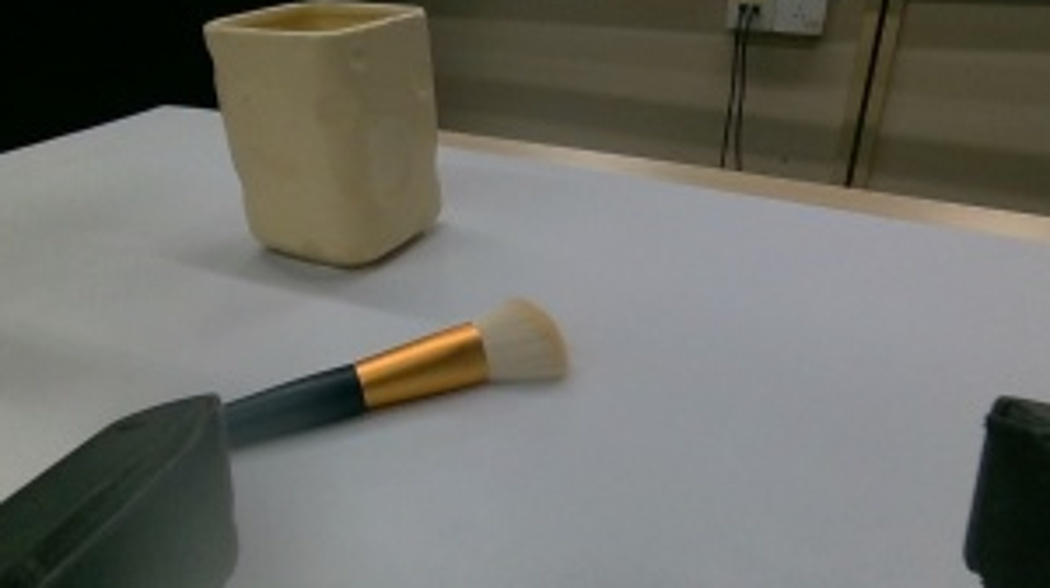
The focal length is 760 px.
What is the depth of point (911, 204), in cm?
48.0
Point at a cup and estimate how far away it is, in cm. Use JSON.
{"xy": [323, 68], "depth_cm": 31.3}
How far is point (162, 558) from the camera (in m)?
0.073
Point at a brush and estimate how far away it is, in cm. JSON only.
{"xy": [502, 344], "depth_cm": 27.6}
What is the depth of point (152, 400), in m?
0.281
